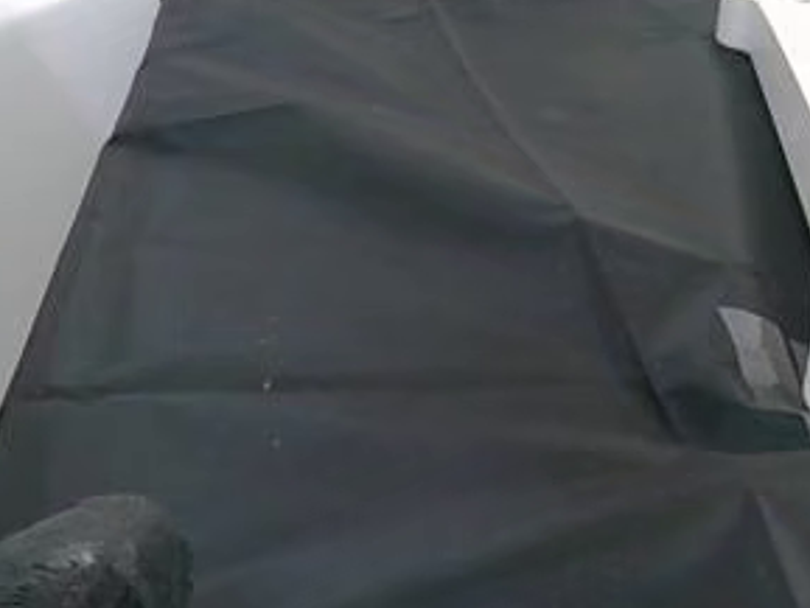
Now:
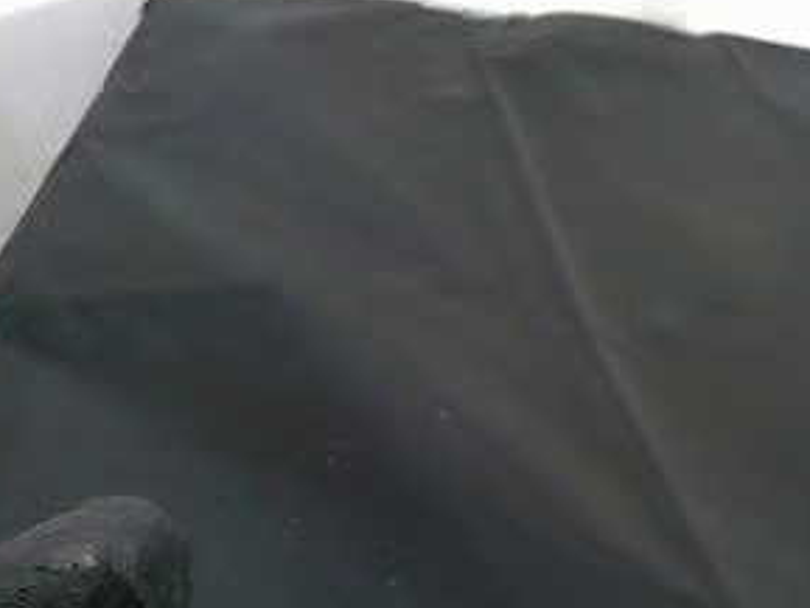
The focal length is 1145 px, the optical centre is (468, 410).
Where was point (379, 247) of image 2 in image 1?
[364, 93]
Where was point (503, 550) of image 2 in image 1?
[452, 211]
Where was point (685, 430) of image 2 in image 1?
[563, 163]
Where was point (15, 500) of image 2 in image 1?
[172, 205]
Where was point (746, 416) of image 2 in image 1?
[603, 157]
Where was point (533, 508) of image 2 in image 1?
[469, 195]
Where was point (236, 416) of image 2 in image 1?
[289, 168]
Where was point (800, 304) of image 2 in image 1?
[647, 107]
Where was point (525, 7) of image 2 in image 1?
out of view
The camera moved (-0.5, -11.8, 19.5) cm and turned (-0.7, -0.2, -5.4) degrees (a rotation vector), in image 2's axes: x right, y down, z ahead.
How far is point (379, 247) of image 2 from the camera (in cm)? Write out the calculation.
Same point in image 1: (364, 93)
Lens distortion: small
Corrected for the turn = (364, 93) rotated by (0.7, 0.2, 5.4) degrees = (399, 70)
Shift in y = 70 − 247 = -177 px
Pixels from centre = 70 − 410 = -340 px
Depth = (focal length × move down − pixels from centre × move ahead) / shift = (1145 × (-11.8) − (-340) × 19.5) / (-177) = (-13511 − (-6630)) / (-177) = -6881 / (-177) = 38.9 cm
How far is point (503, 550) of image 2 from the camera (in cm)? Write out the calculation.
Same point in image 1: (452, 211)
Lens distortion: small
Corrected for the turn = (452, 211) rotated by (0.7, 0.2, 5.4) degrees = (475, 196)
Shift in y = 196 − 550 = -354 px
Pixels from centre = 196 − 410 = -214 px
Depth = (focal length × move down − pixels from centre × move ahead) / shift = (1145 × (-11.8) − (-214) × 19.5) / (-354) = (-13511 − (-4173)) / (-354) = -9338 / (-354) = 26.4 cm
